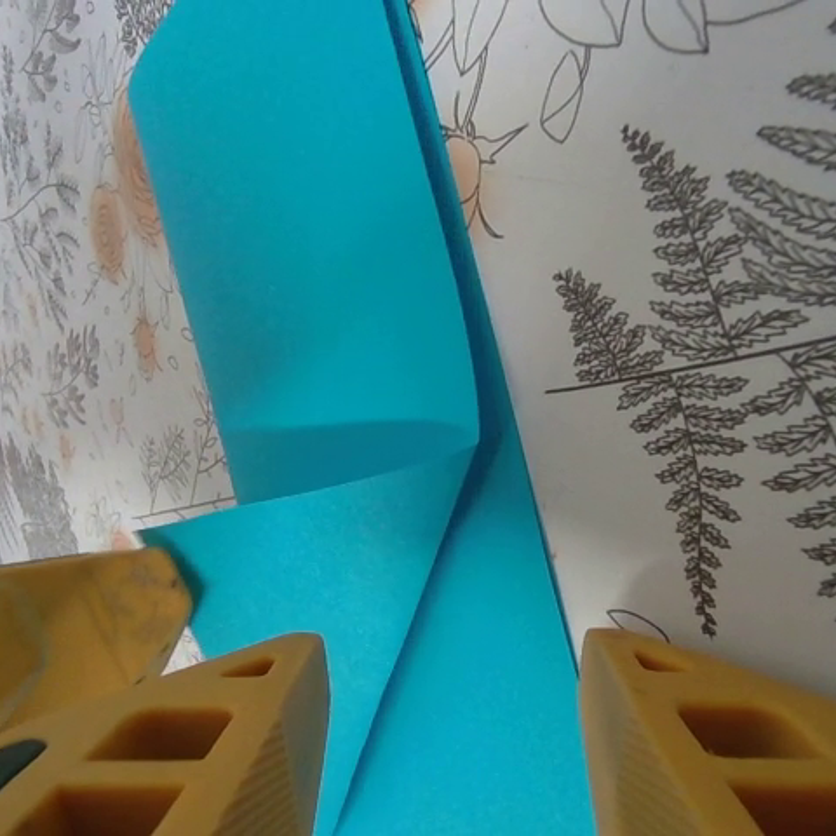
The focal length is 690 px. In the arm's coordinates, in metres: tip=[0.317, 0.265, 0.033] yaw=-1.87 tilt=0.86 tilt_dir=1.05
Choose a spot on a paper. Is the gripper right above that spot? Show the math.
Paper: pixel (734, 204)
Spot straight below the gripper: (543, 617)
Offset right in the picture ≈ 0.023 m
Offset up in the picture ≈ 0.061 m
Picture right, in the arm's axes = (cos(yaw), sin(yaw)) = (cos(-1.87), sin(-1.87)) = (-0.295, -0.956)
Picture up, in the arm's axes = (-sin(yaw), cos(yaw)) = (0.956, -0.295)
Move = offset right × picture right + offset up × picture up = 0.023 × (-0.295, -0.956) + 0.061 × (0.956, -0.295) = (0.052, -0.040) m
New position = tip + move = (0.317, 0.265) + (0.052, -0.040) = (0.369, 0.225) m
Length of the move = √(0.052² + (-0.040)²) = 0.066 m
Lined up (within 0.02 m)? 0.066 ≥ 0.02, so no
